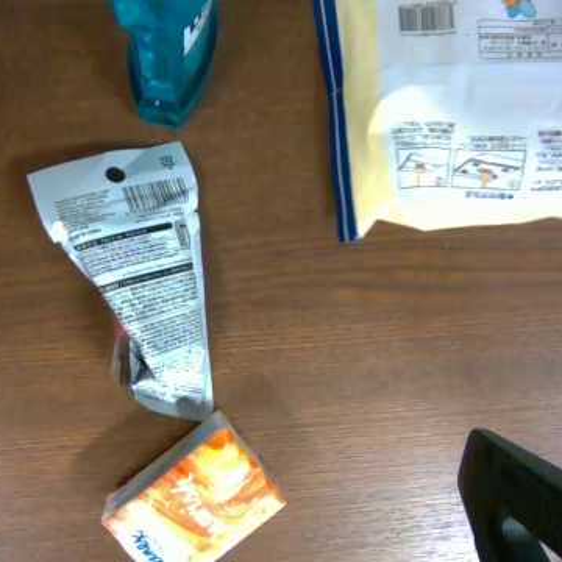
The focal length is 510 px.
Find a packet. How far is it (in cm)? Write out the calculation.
Pixel: (117, 197)
Endpoints: (105, 154), (174, 413)
Size in the image = √((174 − 105)² + (413 − 154)²) = 268 px
True size ≈ 13.2 cm
Depth = focal length × true size / size in the image = 510 × 13.2 / 268 = 25.1 cm
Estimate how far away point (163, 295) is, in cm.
23.7
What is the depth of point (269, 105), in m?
0.27
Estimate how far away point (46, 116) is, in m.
0.26
